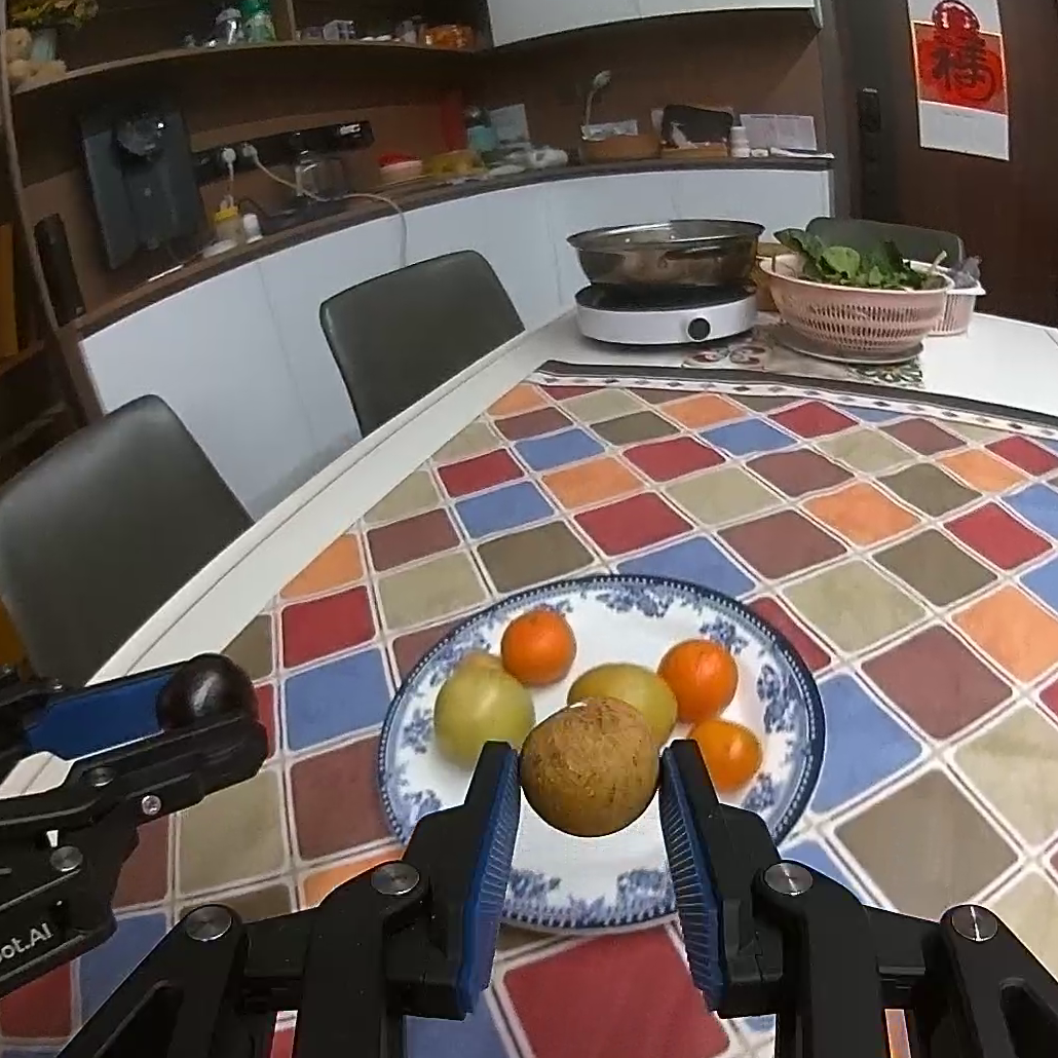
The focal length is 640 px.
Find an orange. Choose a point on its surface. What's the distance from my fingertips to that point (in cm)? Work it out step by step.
Where the fingertips would meet: at (594, 764), depth ≈ 12.9 cm
Orange: at (536, 644), depth ≈ 32.5 cm
Forward = object depth − fingertip depth = 32.5 − 12.9 = 19.6 cm
Right of the fingertips ≈ -2.8 cm
Down from the fingertips ≈ -0.8 cm
Straight-line distance = √(forward² + right² + down²) = √(19.6² + (-2.8)² + (-0.8)²) = 19.8 cm
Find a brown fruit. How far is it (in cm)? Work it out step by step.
Pixel: (593, 755)
Edges: (527, 800), (653, 737)
Size in pixels = √((653 − 527)² + (800 − 737)²) = 141 px
True size ≈ 2.7 cm
Distance = focal length × true size / size in pixels = 640 × 2.7 / 141 = 12.3 cm
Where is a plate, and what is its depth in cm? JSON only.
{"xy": [565, 880], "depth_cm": 24.0}
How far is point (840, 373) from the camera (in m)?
0.660
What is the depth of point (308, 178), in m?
1.270
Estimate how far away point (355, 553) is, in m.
0.474
